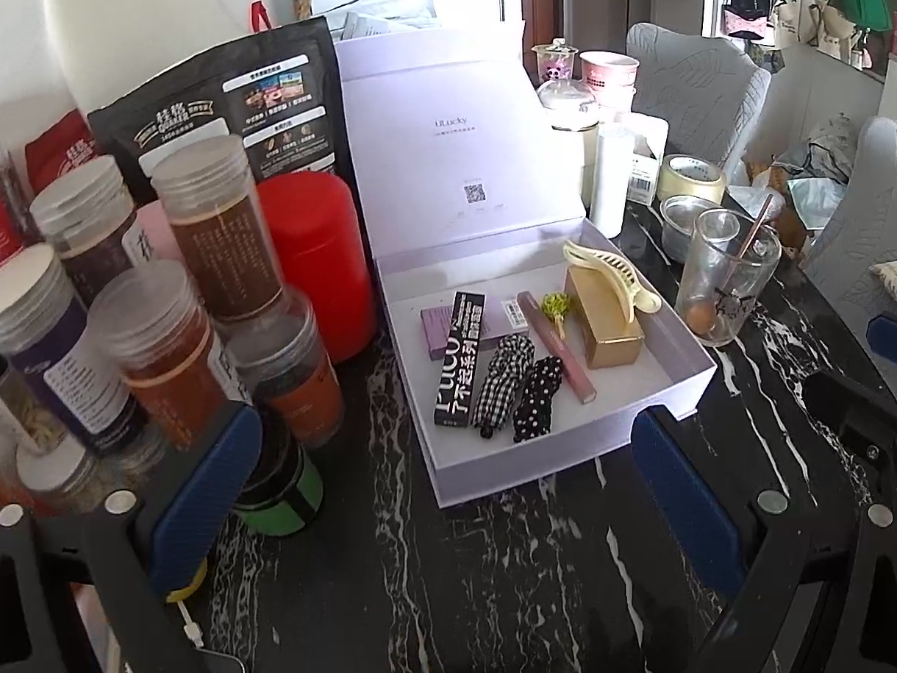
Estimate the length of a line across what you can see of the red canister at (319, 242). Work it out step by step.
Physical size ≈ 16.7 cm
Edge pixels: (296, 171), (356, 353)
Size in the image = √((356 - 296)² + (353 - 171)²) = 192 px
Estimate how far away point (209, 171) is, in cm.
21.4
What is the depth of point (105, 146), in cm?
29.0
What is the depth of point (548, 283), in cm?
45.9
